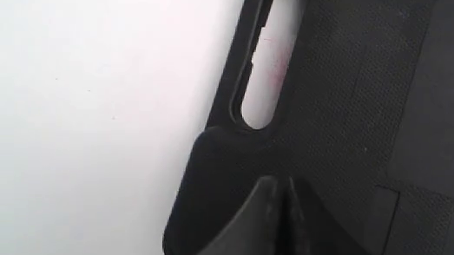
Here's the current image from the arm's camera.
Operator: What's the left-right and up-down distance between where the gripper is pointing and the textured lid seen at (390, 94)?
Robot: Approximately 5.8 centimeters to the right and 0.4 centimeters up.
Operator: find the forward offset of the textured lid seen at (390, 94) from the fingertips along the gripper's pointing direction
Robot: Something like 10.9 centimeters.
